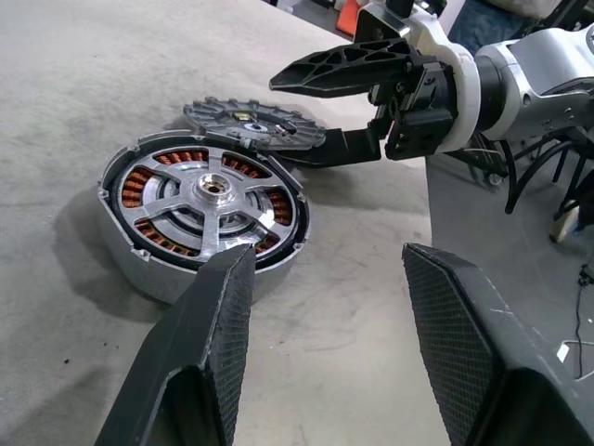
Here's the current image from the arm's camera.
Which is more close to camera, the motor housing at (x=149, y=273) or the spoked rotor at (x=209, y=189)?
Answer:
the motor housing
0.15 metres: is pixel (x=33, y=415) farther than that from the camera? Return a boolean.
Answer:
false
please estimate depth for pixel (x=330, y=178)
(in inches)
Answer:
9.6 inches
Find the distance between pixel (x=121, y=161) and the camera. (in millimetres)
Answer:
156 millimetres
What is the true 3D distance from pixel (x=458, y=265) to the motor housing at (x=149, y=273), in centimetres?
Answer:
9.9 centimetres
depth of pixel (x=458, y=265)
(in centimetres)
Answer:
8.0 centimetres
